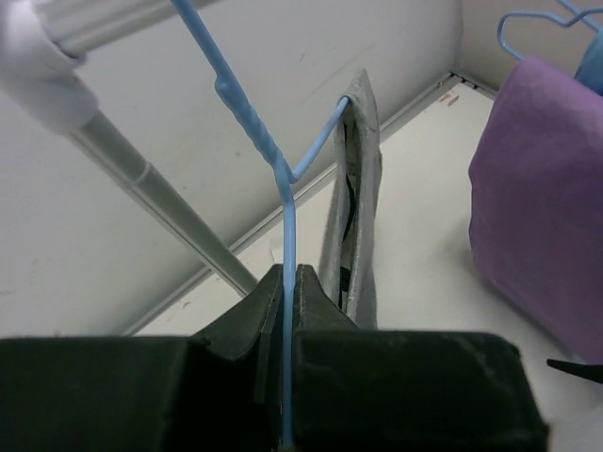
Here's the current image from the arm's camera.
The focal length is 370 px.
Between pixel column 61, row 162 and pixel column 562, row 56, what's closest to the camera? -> Looks like pixel column 61, row 162.
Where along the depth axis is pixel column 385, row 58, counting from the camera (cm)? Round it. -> I'd estimate 66 cm.
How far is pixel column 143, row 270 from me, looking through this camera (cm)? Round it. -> Looks like 64 cm.
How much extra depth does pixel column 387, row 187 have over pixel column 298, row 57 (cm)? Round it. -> by 10 cm
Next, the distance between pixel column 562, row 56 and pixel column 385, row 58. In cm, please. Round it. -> Roughly 29 cm in a straight line.
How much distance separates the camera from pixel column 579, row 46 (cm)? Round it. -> Roughly 58 cm from the viewpoint.
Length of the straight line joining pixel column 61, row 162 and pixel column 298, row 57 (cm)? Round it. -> Looks like 36 cm.
